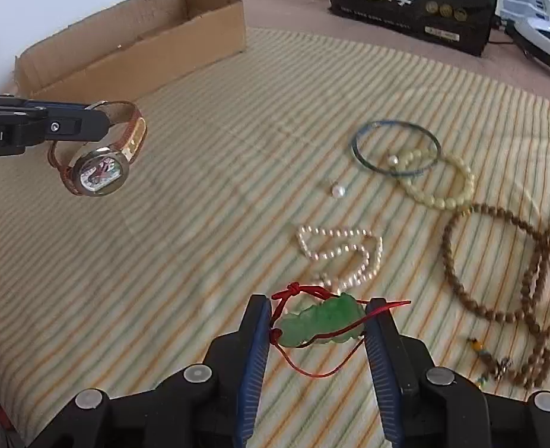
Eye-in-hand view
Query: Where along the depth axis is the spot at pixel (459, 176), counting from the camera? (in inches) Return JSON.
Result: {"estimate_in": 9.8}
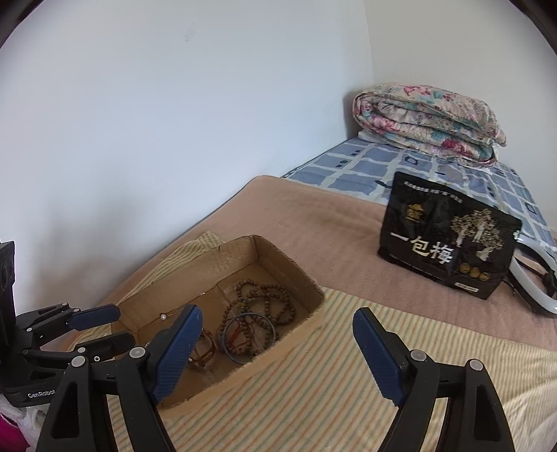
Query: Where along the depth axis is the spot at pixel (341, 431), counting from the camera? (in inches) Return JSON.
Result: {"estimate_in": 6.2}
